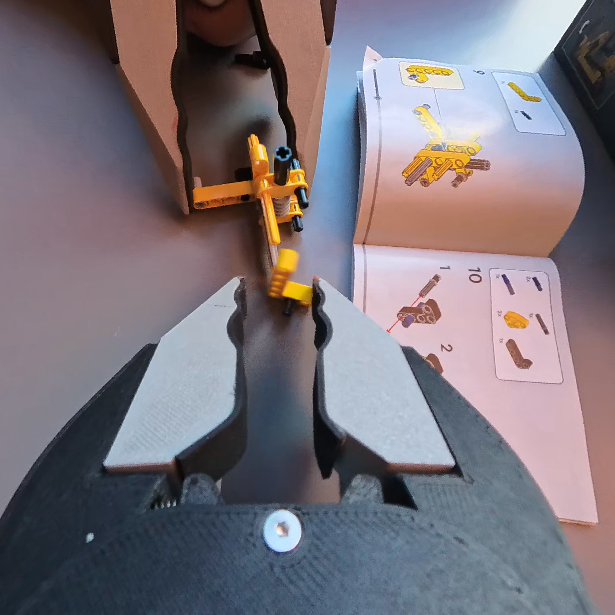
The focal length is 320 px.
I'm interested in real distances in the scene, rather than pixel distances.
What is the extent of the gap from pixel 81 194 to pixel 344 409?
0.19m

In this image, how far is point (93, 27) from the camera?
0.21 m

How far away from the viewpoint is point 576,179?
0.16 meters

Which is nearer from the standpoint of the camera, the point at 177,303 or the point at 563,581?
the point at 563,581

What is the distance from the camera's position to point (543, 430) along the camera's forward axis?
151 millimetres

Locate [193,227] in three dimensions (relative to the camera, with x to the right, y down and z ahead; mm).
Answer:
(-63, -43, 169)

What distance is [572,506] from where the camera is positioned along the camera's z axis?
142 millimetres

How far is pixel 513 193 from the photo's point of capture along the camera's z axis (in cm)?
16.1

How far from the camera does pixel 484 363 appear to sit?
0.516 ft

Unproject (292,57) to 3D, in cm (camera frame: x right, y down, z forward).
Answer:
(-0.8, -10.6, 13.7)

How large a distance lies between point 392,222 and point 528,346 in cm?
8.8

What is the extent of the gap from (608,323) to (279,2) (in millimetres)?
209

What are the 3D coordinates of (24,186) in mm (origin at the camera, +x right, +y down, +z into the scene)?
(-162, -68, 168)

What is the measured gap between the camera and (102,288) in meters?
0.15

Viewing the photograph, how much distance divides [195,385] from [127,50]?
0.451 ft

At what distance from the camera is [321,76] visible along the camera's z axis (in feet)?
0.47

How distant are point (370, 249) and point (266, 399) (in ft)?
0.30

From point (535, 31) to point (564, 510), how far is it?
0.29 metres

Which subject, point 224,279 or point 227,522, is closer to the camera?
point 227,522

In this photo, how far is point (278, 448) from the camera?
139 millimetres
